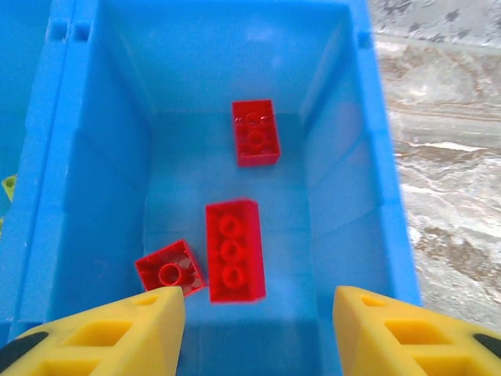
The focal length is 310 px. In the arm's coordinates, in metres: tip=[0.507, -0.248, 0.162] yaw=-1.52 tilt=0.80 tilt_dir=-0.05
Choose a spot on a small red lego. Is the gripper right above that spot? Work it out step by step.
Small red lego: pixel (254, 124)
Where the gripper would land: (243, 302)
Offset right in the image: about 0.009 m
Offset up in the image: about 0.132 m
Image right, in the arm's axes = (cos(yaw), sin(yaw)) = (cos(-1.52), sin(-1.52)) = (0.051, -0.999)
Image up, in the arm's axes = (-sin(yaw), cos(yaw)) = (0.999, 0.051)
Move = offset right * image right + offset up * image up = 0.009 * (0.051, -0.999) + 0.132 * (0.999, 0.051) = (0.132, -0.002) m
Target = tip + move = (0.507, -0.248) + (0.132, -0.002) = (0.639, -0.250) m
Distance to move = sqrt(0.132^2 + (-0.002)^2) = 0.132 m
Lined up (within 0.02 m)? 0.132 >= 0.02, so no
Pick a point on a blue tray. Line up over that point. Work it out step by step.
Blue tray: pixel (142, 154)
Where the gripper would land: (243, 302)
Offset right in the image: about -0.074 m
Offset up in the image: about 0.102 m
Image right, in the arm's axes = (cos(yaw), sin(yaw)) = (cos(-1.52), sin(-1.52)) = (0.051, -0.999)
Image up, in the arm's axes = (-sin(yaw), cos(yaw)) = (0.999, 0.051)
Move = offset right * image right + offset up * image up = -0.074 * (0.051, -0.999) + 0.102 * (0.999, 0.051) = (0.098, 0.079) m
Target = tip + move = (0.507, -0.248) + (0.098, 0.079) = (0.605, -0.169) m
Distance to move = sqrt(0.098^2 + 0.079^2) = 0.126 m
Already lined up (within 0.02 m)? 0.126 >= 0.02, so no
